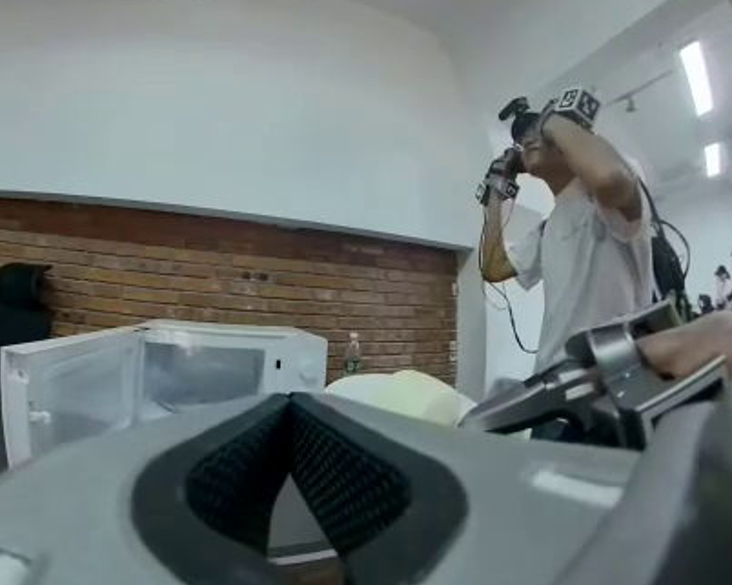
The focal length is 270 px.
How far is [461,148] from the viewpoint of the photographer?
1.51 meters

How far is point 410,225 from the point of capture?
1.28 m

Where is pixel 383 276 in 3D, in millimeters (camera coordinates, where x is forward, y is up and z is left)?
(1360, 79, -85)

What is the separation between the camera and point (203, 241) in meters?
0.97

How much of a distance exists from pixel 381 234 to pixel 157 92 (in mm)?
1186

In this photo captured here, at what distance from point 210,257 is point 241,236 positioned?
6.35 inches

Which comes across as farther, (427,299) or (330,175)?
(427,299)

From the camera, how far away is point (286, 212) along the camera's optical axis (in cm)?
101.1

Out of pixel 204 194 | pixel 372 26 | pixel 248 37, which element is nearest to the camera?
pixel 204 194

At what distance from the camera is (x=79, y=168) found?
0.61m

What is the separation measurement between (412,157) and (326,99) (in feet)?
1.69

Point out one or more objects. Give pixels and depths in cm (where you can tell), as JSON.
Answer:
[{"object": "black chair", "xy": [11, 332]}, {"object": "brick wall", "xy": [254, 283], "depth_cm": 106.3}]

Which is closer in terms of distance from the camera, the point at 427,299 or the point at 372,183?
the point at 372,183

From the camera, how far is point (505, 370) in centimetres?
143.2

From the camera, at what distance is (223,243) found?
100.7cm

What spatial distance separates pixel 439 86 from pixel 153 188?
1.76 metres

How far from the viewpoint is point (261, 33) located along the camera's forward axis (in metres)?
1.00

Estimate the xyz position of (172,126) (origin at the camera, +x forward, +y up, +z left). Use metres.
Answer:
(0.795, 0.669, 0.742)
